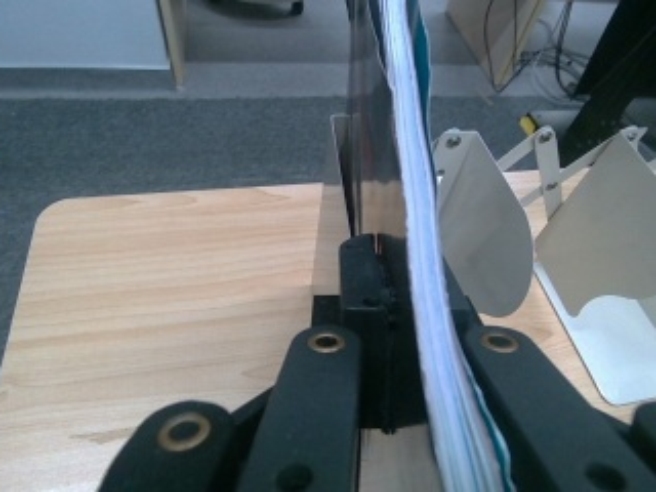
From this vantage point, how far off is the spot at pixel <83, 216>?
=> 15.2 inches
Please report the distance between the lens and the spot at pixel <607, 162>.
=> 12.0 inches
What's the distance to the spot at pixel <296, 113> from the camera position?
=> 58.3 inches
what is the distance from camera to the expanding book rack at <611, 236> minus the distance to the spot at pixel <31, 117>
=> -41.0 inches
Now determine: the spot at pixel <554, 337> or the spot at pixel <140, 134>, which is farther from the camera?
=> the spot at pixel <140, 134>
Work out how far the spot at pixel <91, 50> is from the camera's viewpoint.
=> 53.0 inches
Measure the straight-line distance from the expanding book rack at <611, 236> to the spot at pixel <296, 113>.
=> 50.7 inches
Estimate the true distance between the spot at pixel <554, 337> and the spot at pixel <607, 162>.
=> 5.9 inches
